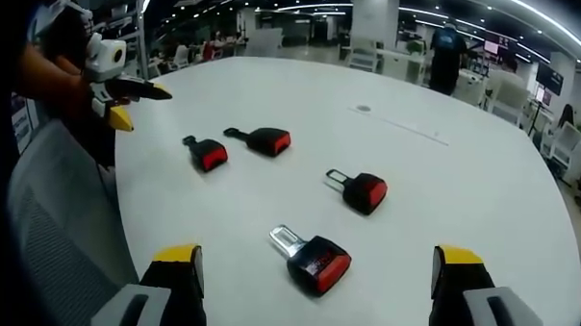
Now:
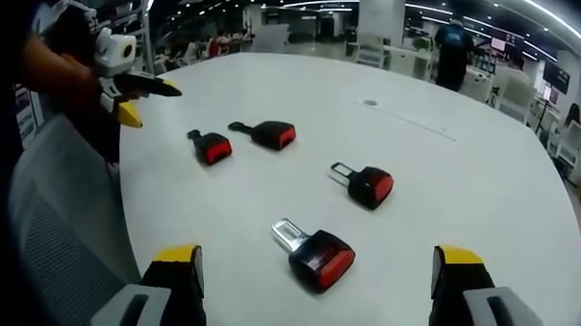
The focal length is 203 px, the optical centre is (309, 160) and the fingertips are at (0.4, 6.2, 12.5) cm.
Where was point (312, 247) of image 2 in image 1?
[309, 253]
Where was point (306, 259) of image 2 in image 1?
[304, 265]
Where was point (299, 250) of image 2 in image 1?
[297, 255]
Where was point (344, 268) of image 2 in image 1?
[341, 273]
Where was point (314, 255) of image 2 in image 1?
[311, 260]
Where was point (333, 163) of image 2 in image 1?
[328, 170]
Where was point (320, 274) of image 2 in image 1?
[318, 279]
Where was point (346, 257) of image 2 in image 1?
[343, 262]
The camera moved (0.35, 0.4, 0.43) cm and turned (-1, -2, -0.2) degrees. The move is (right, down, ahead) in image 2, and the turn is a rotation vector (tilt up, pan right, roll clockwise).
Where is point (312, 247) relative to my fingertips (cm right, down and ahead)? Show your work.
Match in image 1: (309, 253)
Lens distortion: small
Without the rotation = (309, 253) rotated by (1, 2, 0.2) degrees = (316, 249)
Disparity in x = 316 - 312 = 4 px, too small to triangulate
Depth by eye ~ 17.2 cm
Right of the camera ~ 0.2 cm
Down from the camera ~ 7.9 cm
From the fingertips = (right, down, depth) - fingertips = (0.2, 7.9, 17.2) - (0.4, 6.2, 12.5) = (-0.2, 1.7, 4.7) cm
Would the fingertips close on that exact spot? no
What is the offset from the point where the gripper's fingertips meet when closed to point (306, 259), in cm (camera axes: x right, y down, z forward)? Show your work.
Match in image 1: (304, 265)
Lens distortion: small
Without the rotation = (304, 265) rotated by (1, 2, 0.2) degrees = (311, 261)
Disparity in x = 311 - 306 = 5 px, too small to triangulate
Depth by eye ~ 16.1 cm
Right of the camera ~ -0.3 cm
Down from the camera ~ 8.7 cm
From the fingertips = (right, down, depth) - fingertips = (-0.3, 8.7, 16.1) - (0.4, 6.2, 12.5) = (-0.7, 2.5, 3.6) cm
Would the fingertips close on that exact spot? no
